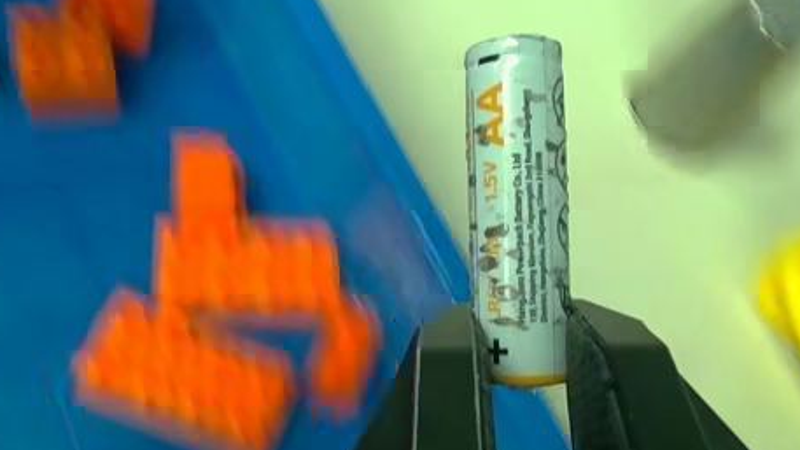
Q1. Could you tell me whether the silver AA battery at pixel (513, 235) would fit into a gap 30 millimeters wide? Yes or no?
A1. Yes

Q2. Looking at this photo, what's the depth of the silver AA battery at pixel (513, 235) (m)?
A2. It's roughly 0.095 meters from the lens.

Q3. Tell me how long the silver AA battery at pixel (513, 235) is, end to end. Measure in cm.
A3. It's 4.8 centimeters long.

